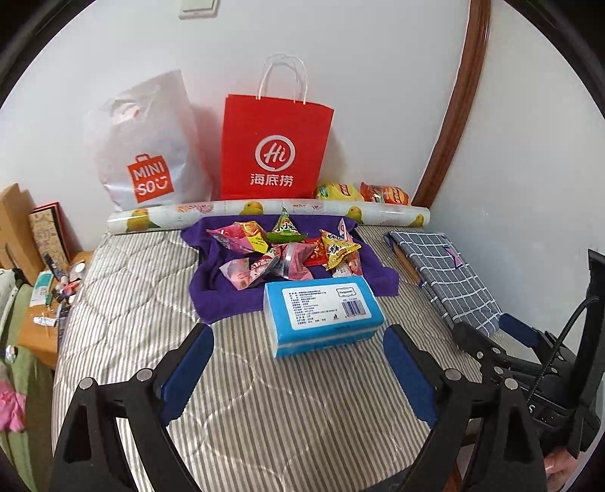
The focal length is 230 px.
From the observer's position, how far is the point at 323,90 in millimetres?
462

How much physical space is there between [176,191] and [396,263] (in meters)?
0.507

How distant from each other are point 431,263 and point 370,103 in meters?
0.455

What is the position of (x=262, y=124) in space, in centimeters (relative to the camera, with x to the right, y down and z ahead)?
(-7.2, -27.5, 39.9)

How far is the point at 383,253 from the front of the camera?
524 mm

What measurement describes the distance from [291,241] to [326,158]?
0.343 meters

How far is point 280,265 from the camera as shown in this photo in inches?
14.77

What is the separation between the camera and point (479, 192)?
21.40 inches

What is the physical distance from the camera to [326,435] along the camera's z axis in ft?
0.735

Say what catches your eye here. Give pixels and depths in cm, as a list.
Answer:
- blue tissue pack (321, 314): 29.1 cm
- striped mattress (265, 416): 23.2 cm

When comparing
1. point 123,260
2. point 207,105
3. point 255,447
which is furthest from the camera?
point 207,105

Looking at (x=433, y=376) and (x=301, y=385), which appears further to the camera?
(x=301, y=385)

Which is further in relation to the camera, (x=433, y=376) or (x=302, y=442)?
(x=302, y=442)

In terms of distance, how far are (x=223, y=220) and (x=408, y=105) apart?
0.625 meters

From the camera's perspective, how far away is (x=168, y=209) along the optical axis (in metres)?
0.414

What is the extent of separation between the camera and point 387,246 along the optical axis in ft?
1.812

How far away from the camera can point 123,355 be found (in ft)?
0.779

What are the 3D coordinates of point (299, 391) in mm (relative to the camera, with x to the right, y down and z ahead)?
(1, 164, 264)
